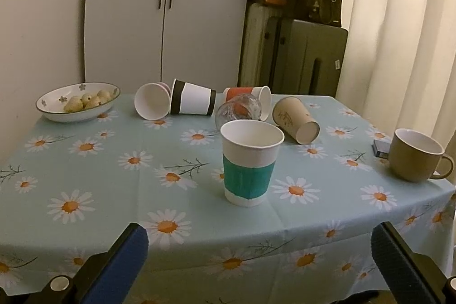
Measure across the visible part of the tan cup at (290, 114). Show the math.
Physical size ≈ 10.2 cm
Edge pixels: (278, 101), (314, 138)
Size in the image = √((314 - 278)² + (138 - 101)²) = 52 px
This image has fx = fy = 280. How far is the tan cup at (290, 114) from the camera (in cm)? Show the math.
Depth = focal length · physical size / size in the image = 280 · 10.2 / 52 = 54.9 cm
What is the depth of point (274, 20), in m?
1.374
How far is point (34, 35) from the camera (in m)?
0.765
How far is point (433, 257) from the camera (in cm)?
46.7
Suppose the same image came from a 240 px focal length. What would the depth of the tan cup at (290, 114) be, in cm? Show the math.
Depth = focal length · physical size / size in the image = 240 · 10.2 / 52 = 47.1 cm
